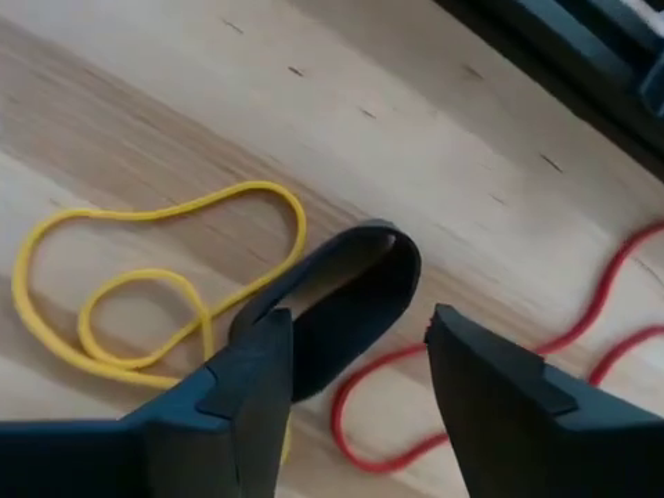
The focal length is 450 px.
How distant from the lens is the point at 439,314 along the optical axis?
9.7 cm

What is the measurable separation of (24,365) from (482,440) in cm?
10.8

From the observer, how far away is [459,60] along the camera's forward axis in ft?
0.435

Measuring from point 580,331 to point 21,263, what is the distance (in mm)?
164

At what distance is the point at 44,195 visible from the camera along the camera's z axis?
10.9cm

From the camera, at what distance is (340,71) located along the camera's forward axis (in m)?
0.125

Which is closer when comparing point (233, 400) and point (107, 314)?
point (233, 400)

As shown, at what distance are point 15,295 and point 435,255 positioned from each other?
112 millimetres

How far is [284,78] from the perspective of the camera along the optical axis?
0.397 ft

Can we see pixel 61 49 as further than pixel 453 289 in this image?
No

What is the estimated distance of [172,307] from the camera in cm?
11.7

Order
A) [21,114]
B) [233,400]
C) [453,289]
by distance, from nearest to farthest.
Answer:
[233,400], [21,114], [453,289]

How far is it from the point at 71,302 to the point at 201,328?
3.3 centimetres

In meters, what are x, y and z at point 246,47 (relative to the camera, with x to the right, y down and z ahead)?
(-0.023, -0.053, 0.118)

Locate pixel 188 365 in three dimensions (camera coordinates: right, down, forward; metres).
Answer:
(-0.038, 0.031, 0.119)

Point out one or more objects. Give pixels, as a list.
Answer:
- yellow band (122, 299)
- black rubber band (338, 299)
- red band (589, 314)

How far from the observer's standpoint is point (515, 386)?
67 millimetres

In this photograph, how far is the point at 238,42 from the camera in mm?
118
